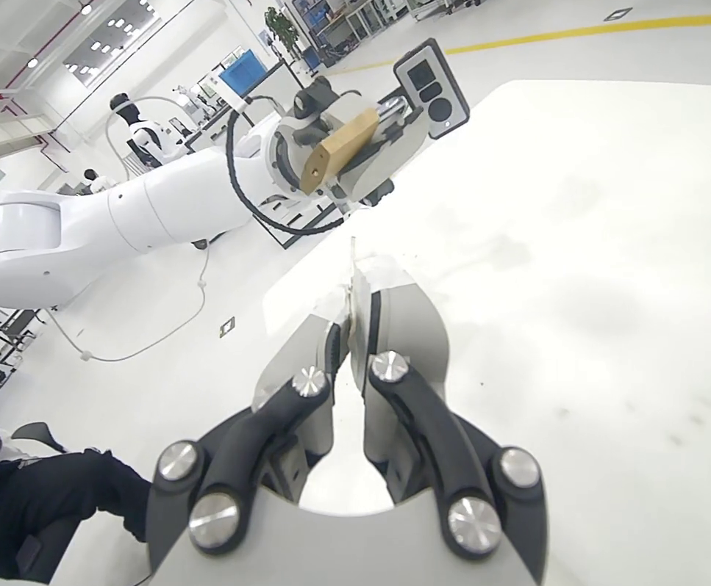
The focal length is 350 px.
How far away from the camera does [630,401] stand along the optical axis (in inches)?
9.19

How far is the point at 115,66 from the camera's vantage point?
4647mm

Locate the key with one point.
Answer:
(356, 288)

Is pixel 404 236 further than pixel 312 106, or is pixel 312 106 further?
pixel 404 236

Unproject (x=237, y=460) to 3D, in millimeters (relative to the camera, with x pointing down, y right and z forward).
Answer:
(32, -22, 66)

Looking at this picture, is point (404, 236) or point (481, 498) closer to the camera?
point (481, 498)

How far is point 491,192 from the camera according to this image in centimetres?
45.2

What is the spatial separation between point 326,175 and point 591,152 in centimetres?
37.5

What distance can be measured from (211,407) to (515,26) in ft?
11.54

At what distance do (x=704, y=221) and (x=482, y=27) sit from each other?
3.85m

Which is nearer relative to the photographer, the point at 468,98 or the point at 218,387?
the point at 218,387

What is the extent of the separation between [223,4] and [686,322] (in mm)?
6688

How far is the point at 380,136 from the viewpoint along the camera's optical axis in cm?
16.3

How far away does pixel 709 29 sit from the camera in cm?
147.5

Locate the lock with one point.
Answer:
[344, 145]

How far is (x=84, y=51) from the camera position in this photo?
4568 mm

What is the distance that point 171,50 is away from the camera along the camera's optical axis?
4842 mm

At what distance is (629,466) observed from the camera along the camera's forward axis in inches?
8.43

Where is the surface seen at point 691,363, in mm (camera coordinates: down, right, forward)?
(45, 213, 226)
